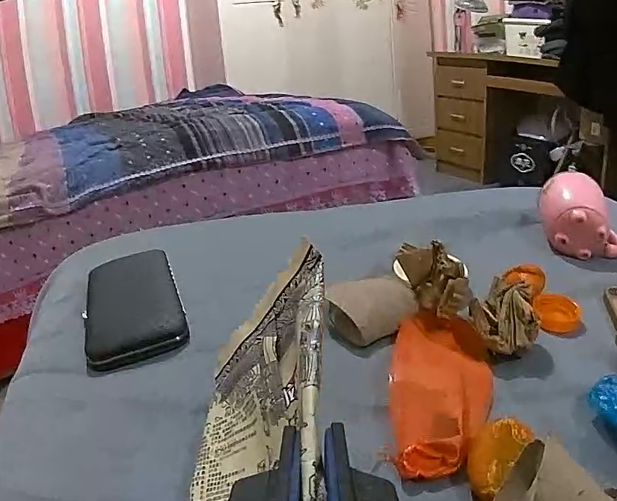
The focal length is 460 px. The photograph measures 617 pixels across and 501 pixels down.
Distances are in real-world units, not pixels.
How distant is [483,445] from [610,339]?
0.174m

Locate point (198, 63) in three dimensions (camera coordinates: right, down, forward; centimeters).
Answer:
(-72.2, -127.4, 286.7)

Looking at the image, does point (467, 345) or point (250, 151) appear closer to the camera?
point (467, 345)

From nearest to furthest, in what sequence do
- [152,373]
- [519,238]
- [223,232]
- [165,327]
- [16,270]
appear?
[152,373], [165,327], [519,238], [223,232], [16,270]

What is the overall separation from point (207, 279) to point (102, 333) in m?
0.117

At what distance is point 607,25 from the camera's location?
136.7cm

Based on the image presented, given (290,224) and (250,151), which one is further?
(250,151)

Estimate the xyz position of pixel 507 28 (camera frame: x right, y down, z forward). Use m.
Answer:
(1.138, -1.352, 2.318)

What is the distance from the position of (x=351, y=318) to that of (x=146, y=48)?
3028 millimetres

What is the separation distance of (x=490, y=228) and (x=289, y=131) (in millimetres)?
885

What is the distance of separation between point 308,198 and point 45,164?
0.758 m

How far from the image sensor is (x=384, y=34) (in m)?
2.892

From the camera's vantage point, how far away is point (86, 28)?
8.175 ft

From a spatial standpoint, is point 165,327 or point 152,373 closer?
point 152,373

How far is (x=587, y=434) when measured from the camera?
0.701 ft

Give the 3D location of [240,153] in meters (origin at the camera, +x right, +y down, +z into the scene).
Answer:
(-0.175, -0.256, 1.184)

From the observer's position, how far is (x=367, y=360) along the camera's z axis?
296 mm

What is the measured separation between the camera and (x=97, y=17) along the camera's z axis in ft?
8.212

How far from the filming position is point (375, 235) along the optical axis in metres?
0.457

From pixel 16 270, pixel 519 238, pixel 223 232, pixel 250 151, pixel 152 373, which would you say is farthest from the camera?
pixel 250 151

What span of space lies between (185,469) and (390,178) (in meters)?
1.302

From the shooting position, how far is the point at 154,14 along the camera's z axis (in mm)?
2687

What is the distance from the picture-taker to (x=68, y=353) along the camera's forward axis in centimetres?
32.4
